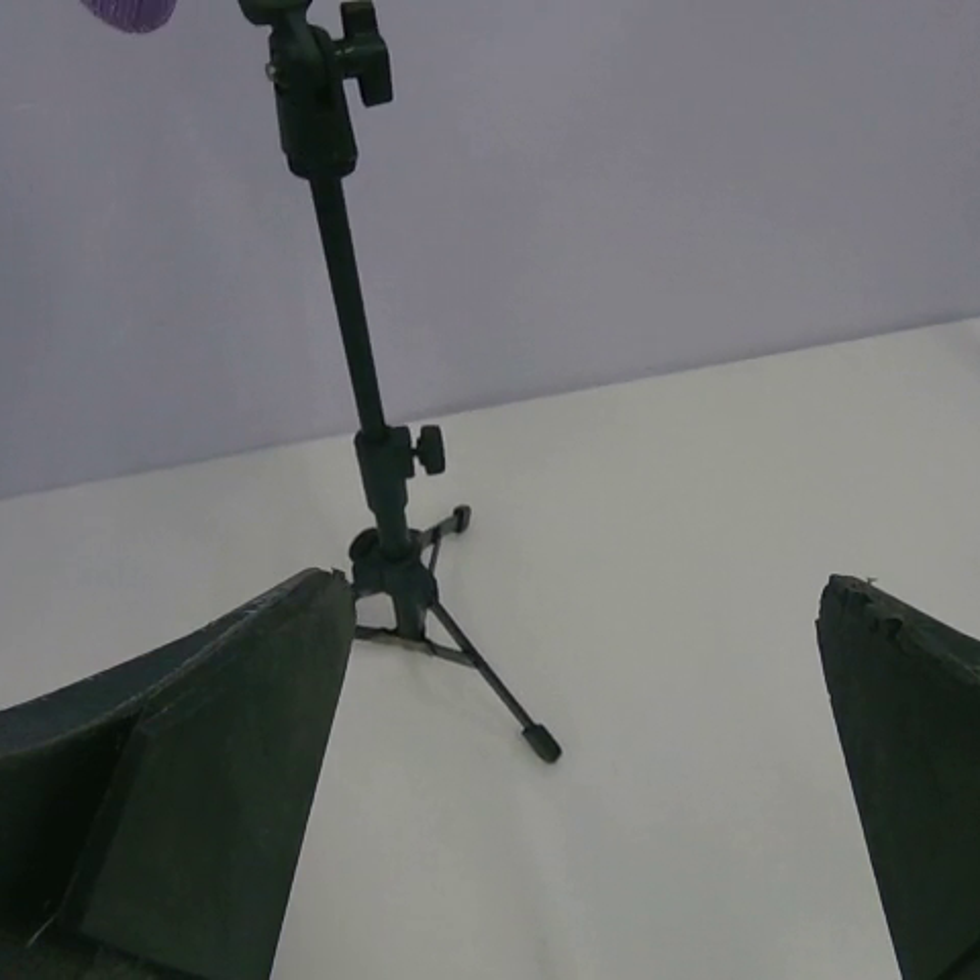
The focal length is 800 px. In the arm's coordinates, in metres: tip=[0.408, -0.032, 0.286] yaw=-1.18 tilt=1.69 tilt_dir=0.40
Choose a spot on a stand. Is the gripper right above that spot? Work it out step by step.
Stand: at (311, 66)
Where the gripper would land: below the picture
Error right in the picture ≈ -0.081 m
Error up in the picture ≈ 0.155 m
Picture right, in the arm's axes = (cos(yaw), sin(yaw)) = (cos(-1.18), sin(-1.18)) = (0.381, -0.925)
Picture up, in the arm's axes = (-sin(yaw), cos(yaw)) = (0.925, 0.381)
Move = error right × picture right + error up × picture up = -0.081 × (0.381, -0.925) + 0.155 × (0.925, 0.381) = (0.113, 0.134) m
Goal = tip + move = (0.408, -0.032) + (0.113, 0.134) = (0.521, 0.102) m
Length of the move = √(0.113² + 0.134²) = 0.175 m
Lined up (within 0.02 m)? 0.175 ≥ 0.02, so no
